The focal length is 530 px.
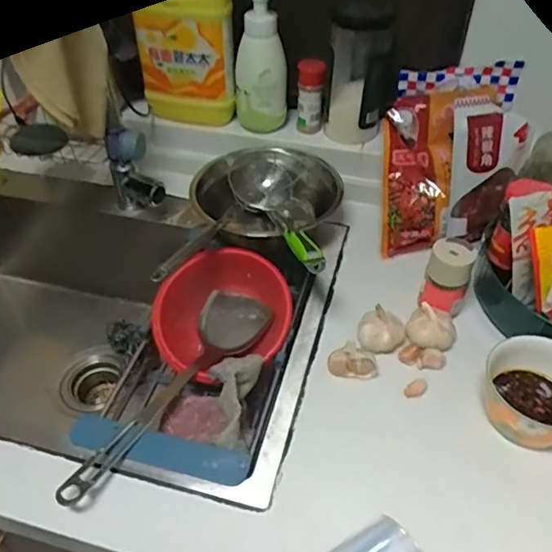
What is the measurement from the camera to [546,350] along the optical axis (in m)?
0.54

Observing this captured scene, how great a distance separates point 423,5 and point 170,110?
0.36 metres

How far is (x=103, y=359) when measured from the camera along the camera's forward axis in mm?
865

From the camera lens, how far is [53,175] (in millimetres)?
866

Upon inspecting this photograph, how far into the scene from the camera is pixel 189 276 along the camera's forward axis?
2.352 ft

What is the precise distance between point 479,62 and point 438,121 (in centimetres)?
8.0

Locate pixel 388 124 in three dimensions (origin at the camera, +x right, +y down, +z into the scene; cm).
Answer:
(14.5, -19.6, 69.9)

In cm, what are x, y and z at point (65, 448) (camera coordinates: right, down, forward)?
(-22.2, 18.1, 55.2)

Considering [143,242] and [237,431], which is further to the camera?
[143,242]

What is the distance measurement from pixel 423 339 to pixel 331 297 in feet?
0.44

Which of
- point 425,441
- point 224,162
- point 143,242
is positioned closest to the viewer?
point 425,441

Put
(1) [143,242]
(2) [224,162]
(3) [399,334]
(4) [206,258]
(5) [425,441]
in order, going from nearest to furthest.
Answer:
(5) [425,441] → (3) [399,334] → (4) [206,258] → (2) [224,162] → (1) [143,242]

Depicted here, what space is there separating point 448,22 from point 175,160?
422mm

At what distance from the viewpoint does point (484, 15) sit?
637mm

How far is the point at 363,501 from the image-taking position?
503mm

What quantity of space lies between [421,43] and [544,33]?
0.478ft

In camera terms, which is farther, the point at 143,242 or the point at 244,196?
the point at 143,242

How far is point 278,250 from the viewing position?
806 millimetres

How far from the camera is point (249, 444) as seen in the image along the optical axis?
57.0cm

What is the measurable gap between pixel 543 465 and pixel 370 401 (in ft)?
0.59

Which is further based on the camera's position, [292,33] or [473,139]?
[292,33]

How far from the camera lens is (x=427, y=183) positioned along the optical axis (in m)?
0.71

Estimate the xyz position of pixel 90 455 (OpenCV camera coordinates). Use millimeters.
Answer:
(-189, 183, 534)
